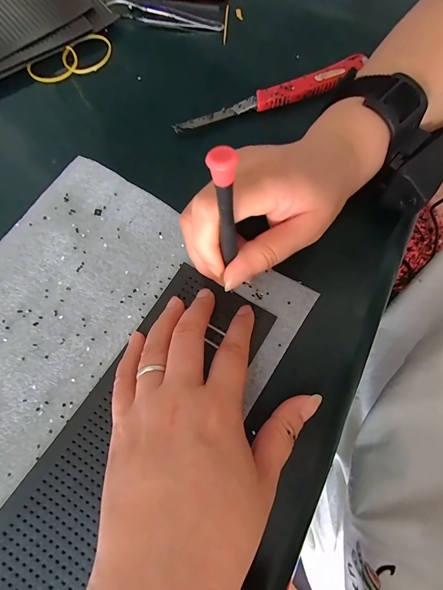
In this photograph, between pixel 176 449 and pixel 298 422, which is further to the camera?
pixel 298 422

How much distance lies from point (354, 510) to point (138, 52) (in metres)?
0.466

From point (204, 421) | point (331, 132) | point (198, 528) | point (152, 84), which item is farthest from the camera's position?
point (152, 84)

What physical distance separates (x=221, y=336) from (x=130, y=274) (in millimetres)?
85

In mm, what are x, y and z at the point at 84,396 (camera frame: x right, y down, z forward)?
(-94, 69, 209)

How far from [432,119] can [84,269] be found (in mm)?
282

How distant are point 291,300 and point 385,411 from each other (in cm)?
12.0

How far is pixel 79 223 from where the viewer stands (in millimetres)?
246

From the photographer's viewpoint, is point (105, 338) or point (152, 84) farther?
point (152, 84)

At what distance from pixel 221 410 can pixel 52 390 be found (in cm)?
13.0

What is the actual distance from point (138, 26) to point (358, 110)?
10.23 inches

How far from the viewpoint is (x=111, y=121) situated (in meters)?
0.363

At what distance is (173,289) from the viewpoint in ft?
0.758

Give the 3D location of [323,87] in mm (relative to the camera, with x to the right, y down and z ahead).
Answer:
(92, -188, 277)

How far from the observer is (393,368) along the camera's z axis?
30.0 centimetres

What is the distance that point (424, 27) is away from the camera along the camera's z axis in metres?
0.212

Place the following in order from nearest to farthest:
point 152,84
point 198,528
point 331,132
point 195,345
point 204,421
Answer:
1. point 198,528
2. point 204,421
3. point 195,345
4. point 331,132
5. point 152,84

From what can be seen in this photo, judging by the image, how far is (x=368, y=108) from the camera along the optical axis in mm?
203

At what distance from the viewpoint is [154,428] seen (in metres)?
0.148

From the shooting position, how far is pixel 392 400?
24.2cm

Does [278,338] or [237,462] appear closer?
[237,462]

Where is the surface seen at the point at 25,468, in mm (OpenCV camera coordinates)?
(-123, 109, 193)

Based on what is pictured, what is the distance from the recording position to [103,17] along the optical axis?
1.016ft
